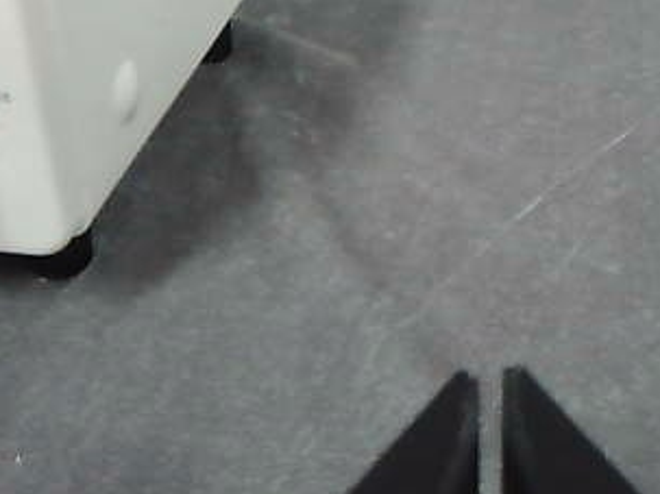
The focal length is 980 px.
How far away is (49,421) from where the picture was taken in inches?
10.94

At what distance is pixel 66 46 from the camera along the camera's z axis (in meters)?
0.26

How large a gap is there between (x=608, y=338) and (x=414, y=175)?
0.10 metres

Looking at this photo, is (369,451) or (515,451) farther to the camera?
(369,451)

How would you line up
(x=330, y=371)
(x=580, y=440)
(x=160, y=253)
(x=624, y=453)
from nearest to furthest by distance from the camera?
(x=580, y=440) < (x=624, y=453) < (x=330, y=371) < (x=160, y=253)

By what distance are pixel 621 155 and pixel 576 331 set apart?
0.10 m

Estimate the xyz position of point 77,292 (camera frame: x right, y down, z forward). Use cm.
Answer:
(-7.5, 1.3, 31.6)

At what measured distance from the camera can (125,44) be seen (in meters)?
0.30

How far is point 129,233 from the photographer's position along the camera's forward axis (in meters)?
0.34

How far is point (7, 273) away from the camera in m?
0.32

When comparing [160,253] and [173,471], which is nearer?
[173,471]

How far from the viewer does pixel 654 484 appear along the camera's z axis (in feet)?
0.84

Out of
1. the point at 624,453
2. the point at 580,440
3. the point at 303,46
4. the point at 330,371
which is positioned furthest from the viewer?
the point at 303,46

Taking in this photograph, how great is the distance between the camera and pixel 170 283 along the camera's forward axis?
1.044 ft

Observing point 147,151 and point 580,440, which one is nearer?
point 580,440

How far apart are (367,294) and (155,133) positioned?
0.394ft

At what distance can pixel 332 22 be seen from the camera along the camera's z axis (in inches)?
18.10

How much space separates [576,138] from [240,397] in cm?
17.9

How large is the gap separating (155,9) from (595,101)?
0.620 ft

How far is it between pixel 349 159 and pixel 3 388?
0.14 metres

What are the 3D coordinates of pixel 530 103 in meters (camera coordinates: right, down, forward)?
(0.084, -0.060, 0.405)

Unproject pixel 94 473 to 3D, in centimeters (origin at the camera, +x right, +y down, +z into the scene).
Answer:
(-5.7, 5.6, 26.4)

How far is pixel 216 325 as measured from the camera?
0.997 ft
